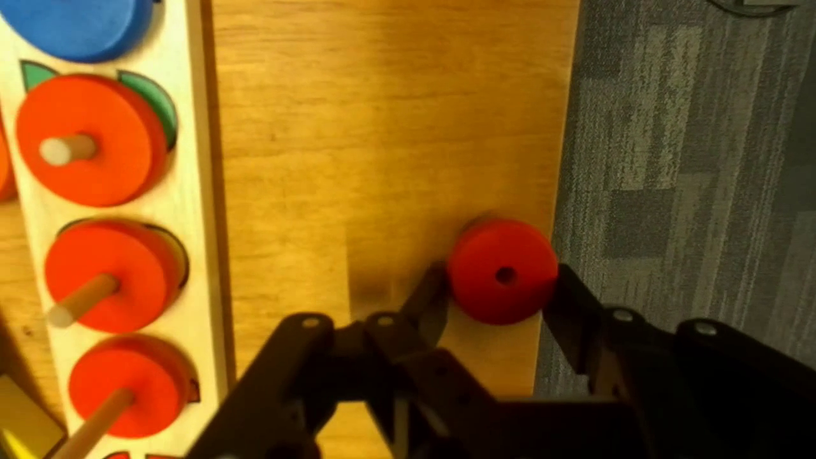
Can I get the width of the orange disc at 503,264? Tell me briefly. Best guess: 1.4 in.
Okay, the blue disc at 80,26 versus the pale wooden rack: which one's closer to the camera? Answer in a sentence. The blue disc is closest.
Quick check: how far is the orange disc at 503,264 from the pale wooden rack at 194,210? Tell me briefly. About 3.9 in, straight-line.
